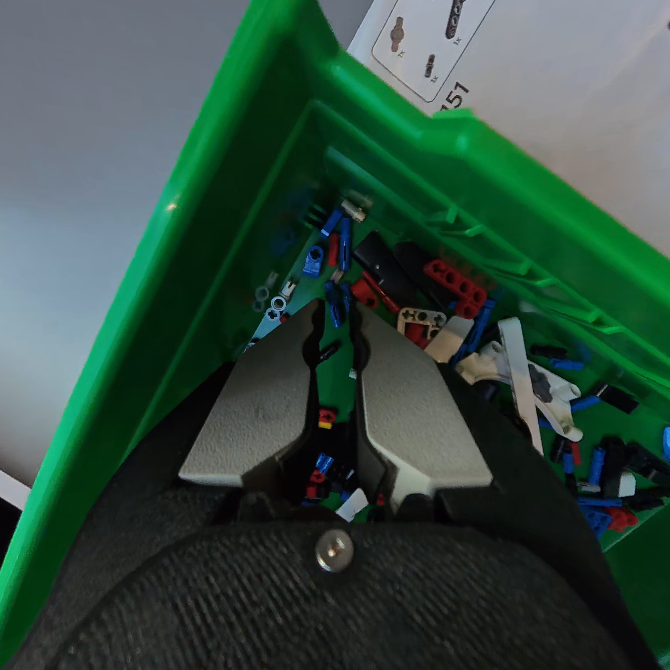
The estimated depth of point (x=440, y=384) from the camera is 9 cm.
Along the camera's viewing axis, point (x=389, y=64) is 12 cm out.
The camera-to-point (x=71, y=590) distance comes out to 5 cm.
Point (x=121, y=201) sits 15 cm from the camera.
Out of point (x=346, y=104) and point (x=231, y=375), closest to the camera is point (x=346, y=104).
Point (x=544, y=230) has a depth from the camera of 6 cm.
